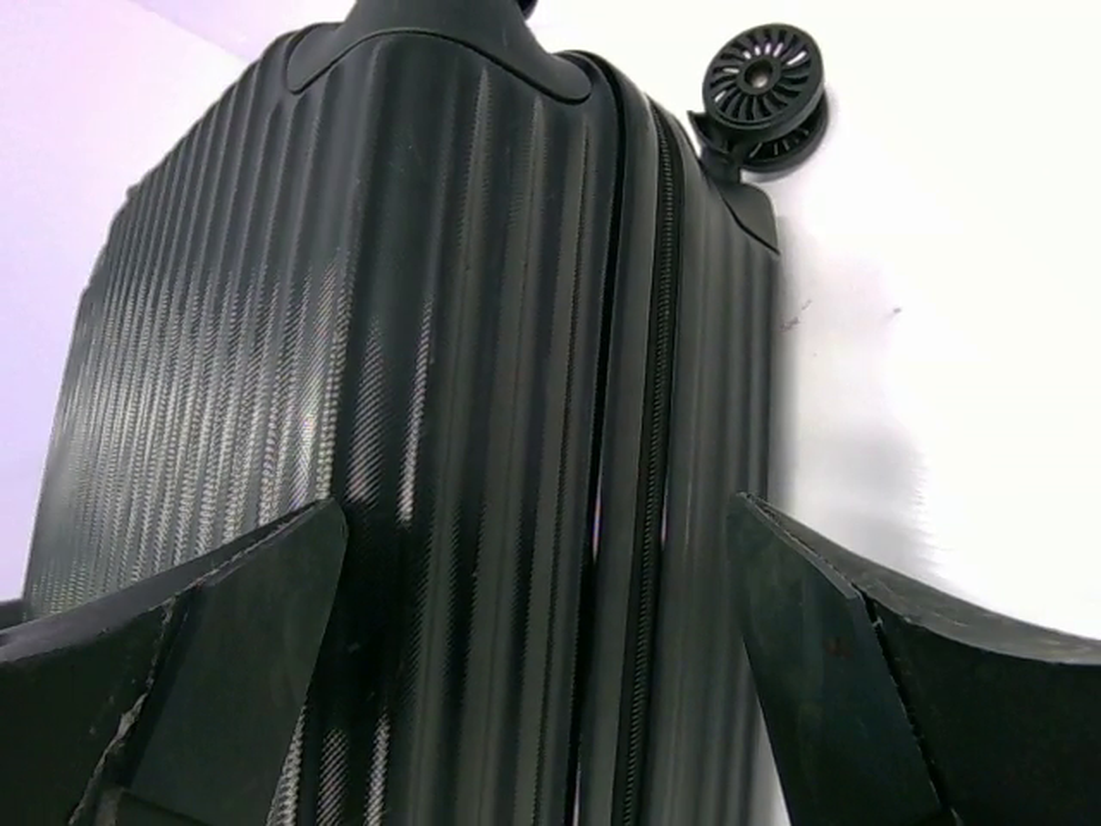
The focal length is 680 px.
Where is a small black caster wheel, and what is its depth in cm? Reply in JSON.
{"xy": [766, 104], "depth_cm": 30.9}
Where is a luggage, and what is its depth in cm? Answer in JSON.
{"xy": [437, 284], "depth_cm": 15.2}
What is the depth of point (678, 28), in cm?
39.6
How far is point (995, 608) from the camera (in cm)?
24.1
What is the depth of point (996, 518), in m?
0.245
